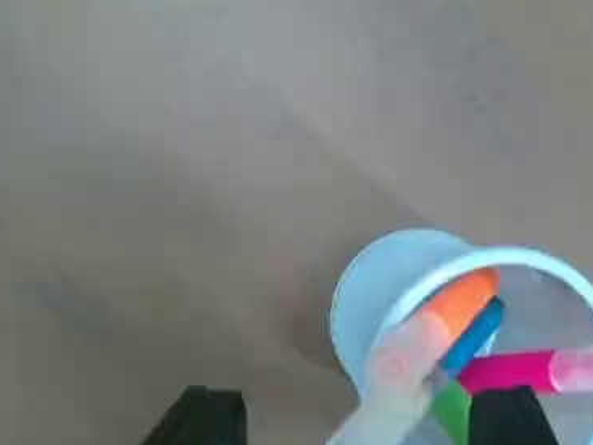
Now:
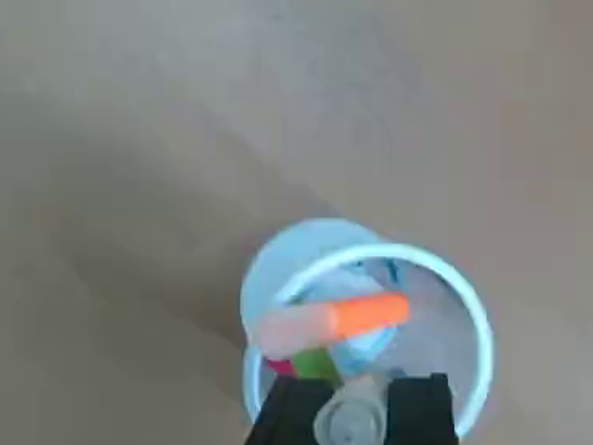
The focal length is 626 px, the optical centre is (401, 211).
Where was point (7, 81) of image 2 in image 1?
[137, 116]
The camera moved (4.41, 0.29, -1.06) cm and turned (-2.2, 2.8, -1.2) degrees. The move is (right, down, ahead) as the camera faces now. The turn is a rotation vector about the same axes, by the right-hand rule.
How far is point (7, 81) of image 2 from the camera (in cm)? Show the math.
Match in image 1: (137, 116)
Lens distortion: small
With the camera's turn undone = (137, 116) rotated by (2.2, -2.8, 1.2) degrees = (101, 83)
Disparity in x = 101 - 7 = 94 px
Pixels from centre = 101 - 401 = -300 px
Depth = (focal length · move right - pixels from centre · move ahead) / disparity = (626 · 4.41 - (-300) · (-1.06)) / 94 = (2760.66 - 318) / 94 = 2442.66 / 94 = 26.0 cm
